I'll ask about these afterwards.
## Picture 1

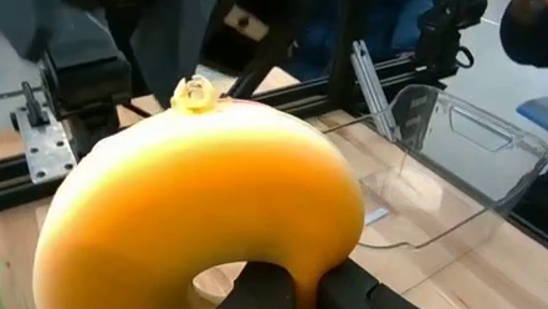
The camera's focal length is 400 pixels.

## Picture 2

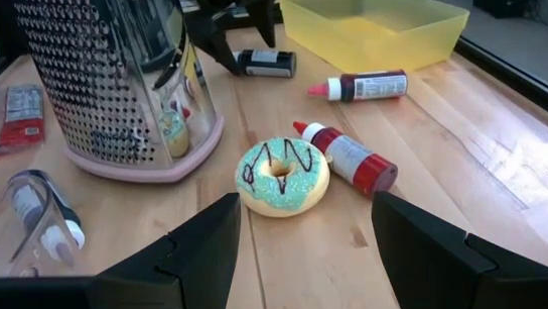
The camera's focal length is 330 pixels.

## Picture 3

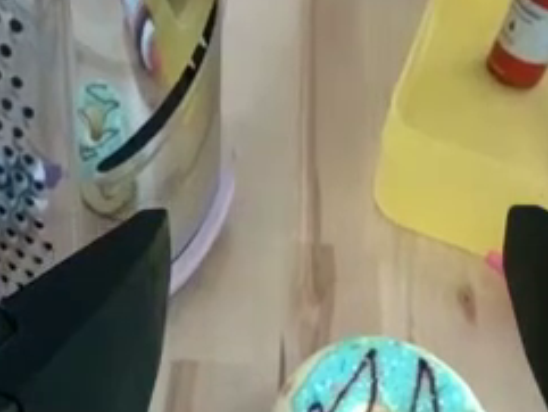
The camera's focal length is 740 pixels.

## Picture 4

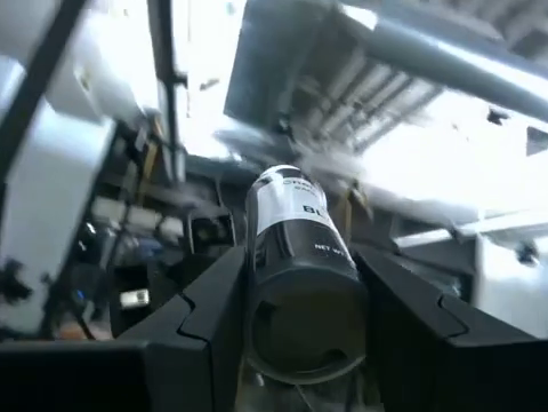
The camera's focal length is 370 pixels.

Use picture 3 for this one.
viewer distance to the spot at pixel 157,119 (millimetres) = 236
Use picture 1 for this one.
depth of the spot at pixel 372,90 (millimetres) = 597
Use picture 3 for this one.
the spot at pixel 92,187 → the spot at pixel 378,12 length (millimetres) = 290
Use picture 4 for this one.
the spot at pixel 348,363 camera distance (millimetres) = 89
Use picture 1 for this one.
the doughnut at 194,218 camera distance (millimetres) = 70
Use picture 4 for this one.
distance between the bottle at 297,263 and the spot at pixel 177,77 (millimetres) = 2473
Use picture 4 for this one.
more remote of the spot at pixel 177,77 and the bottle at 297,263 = spot at pixel 177,77
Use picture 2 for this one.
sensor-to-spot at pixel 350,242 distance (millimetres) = 256
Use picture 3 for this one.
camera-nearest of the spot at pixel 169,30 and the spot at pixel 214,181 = spot at pixel 169,30
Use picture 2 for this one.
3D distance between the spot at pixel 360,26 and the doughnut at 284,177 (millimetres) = 468
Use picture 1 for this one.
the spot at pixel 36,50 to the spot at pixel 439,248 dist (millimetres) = 412
